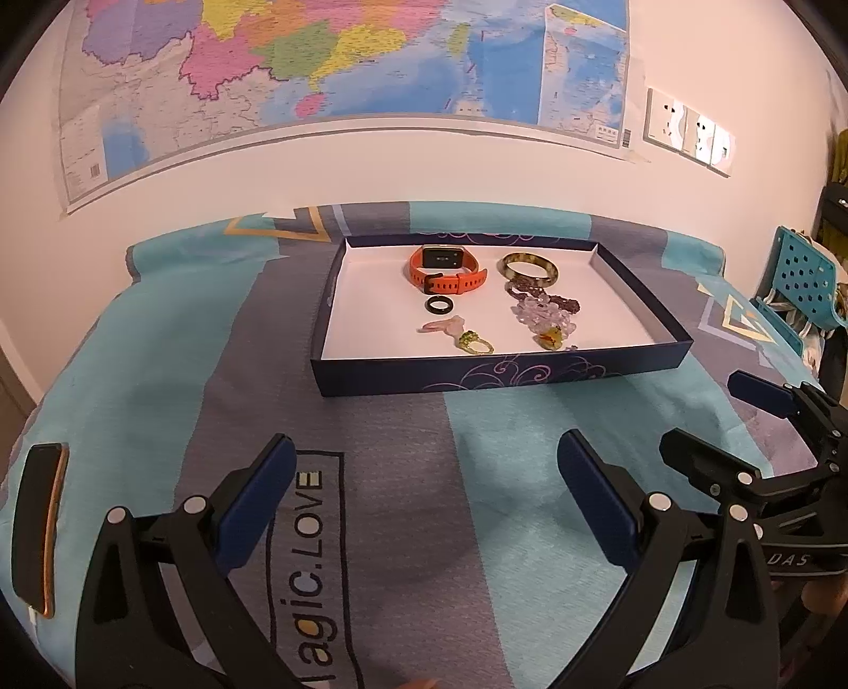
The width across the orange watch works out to 7.2 cm.
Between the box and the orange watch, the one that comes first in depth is the box.
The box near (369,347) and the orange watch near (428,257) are 13.0 cm apart.
